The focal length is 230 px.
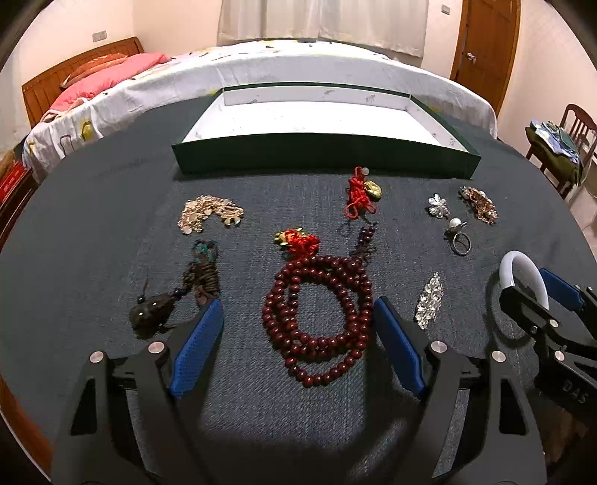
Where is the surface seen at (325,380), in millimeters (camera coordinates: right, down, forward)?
(13, 68, 97)

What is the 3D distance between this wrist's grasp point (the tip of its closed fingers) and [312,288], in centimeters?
1.1

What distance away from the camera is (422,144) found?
180 millimetres

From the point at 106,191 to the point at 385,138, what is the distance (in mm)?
300

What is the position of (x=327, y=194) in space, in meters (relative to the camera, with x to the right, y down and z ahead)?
(0.023, -0.037, 0.181)

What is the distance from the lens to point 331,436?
3.15 inches

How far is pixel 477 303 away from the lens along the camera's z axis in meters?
0.12

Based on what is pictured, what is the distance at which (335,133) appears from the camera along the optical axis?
17.6 cm

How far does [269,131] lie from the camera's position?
0.25 meters

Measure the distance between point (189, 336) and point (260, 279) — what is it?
6.3 centimetres

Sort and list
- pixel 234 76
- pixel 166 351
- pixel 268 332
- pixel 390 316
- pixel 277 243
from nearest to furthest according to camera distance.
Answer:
pixel 166 351
pixel 390 316
pixel 268 332
pixel 277 243
pixel 234 76

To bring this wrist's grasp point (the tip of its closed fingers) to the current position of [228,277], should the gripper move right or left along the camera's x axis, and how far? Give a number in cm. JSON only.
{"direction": "left", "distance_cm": 4.2}

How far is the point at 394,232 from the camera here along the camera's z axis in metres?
0.16

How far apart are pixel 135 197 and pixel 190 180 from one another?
0.201ft

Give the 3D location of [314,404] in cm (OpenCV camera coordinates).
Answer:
(0.8, 7.9, 9.1)

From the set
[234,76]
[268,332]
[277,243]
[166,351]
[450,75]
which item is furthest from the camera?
[450,75]

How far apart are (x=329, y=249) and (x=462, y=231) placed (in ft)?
0.40

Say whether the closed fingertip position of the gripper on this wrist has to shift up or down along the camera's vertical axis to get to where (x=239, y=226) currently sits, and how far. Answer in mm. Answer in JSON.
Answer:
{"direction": "up", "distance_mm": 45}

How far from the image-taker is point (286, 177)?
194 mm

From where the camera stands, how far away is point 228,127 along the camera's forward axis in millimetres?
261

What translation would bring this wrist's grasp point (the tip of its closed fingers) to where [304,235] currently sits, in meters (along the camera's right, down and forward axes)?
(0.004, -0.039, 0.019)

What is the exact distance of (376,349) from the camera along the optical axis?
0.355 feet

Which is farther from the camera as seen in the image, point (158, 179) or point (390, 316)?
point (158, 179)

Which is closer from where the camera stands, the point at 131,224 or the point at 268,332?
the point at 268,332

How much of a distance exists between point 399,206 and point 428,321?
0.317 ft

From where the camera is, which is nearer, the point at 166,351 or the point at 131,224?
the point at 166,351

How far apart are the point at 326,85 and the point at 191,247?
32.2 cm
